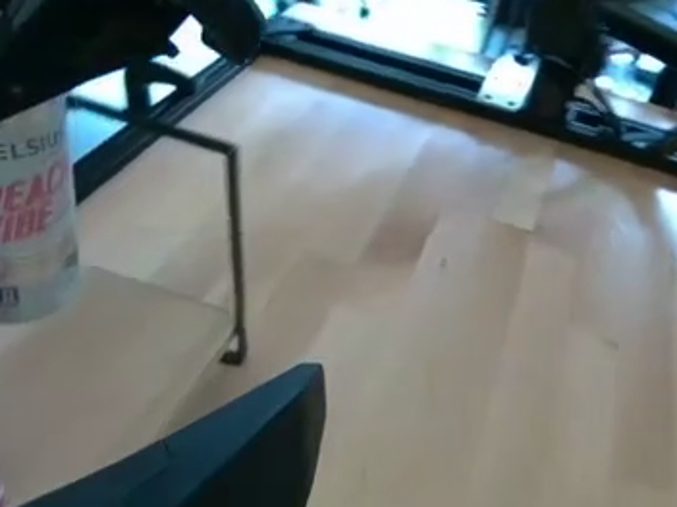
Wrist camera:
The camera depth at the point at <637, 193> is 662 millimeters.
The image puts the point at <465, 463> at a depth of 410 millimeters.
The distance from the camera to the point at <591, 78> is 683 millimeters.
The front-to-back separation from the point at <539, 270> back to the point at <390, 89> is 225 millimeters.
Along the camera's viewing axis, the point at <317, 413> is 105 millimeters out.
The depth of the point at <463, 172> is 663 millimeters.
